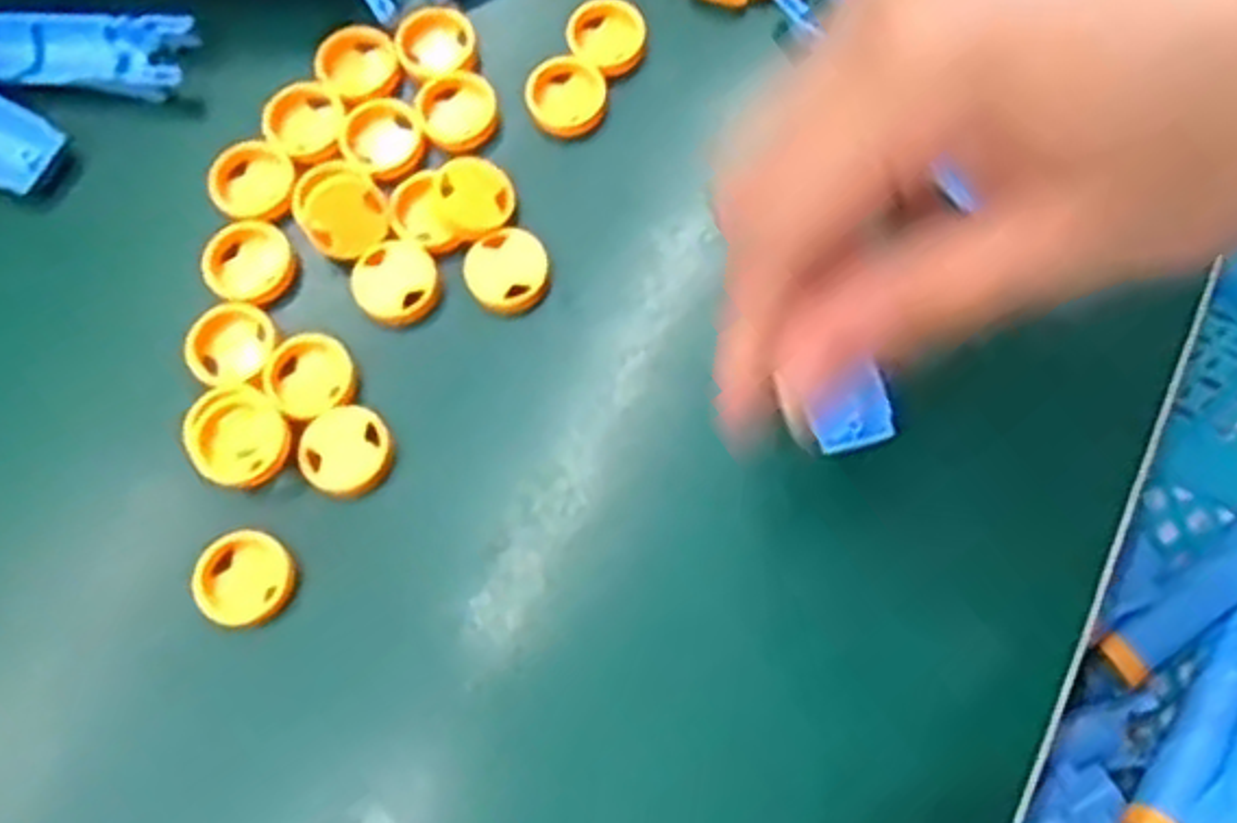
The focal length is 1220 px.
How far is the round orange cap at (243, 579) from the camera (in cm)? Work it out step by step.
Edges: (190, 579), (297, 579)
Real span ≈ 2.3 cm
Span in the image = 297 − 190 = 107 px
Depth = focal length × real span ÷ span in the image = 1220 × 2.3 ÷ 107 = 26.2 cm
